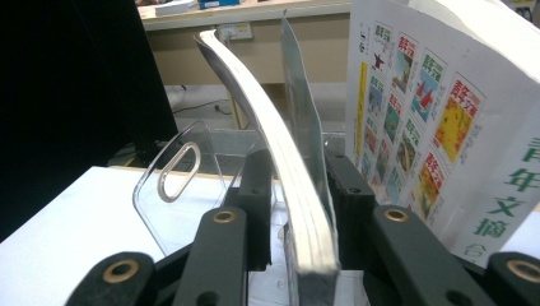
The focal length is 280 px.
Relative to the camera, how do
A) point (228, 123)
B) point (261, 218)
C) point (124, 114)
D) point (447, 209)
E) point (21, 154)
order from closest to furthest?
point (261, 218) → point (447, 209) → point (21, 154) → point (124, 114) → point (228, 123)

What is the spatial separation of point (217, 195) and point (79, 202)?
0.814 feet

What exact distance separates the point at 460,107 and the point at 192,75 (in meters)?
1.75

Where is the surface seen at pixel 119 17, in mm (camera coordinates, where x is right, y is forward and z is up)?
(-650, 1186, 588)

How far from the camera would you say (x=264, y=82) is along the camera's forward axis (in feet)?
5.28

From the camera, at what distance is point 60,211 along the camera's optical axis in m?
0.46

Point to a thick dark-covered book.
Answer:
(268,115)

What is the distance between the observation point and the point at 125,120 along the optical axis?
1471 millimetres

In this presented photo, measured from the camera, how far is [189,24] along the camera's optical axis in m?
1.49

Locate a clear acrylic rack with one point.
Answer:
(178, 185)

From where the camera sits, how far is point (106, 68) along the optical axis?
131.0 cm

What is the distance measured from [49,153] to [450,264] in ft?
5.05

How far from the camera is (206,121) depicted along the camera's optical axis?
199.5 cm

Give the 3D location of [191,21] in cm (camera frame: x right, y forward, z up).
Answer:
(-41.7, 147.3, 70.8)

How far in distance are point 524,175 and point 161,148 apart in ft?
5.56

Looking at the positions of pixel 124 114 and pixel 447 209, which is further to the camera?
pixel 124 114

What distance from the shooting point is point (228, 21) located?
56.11 inches

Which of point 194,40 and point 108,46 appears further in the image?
point 194,40

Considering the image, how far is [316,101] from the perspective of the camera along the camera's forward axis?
2.07 m
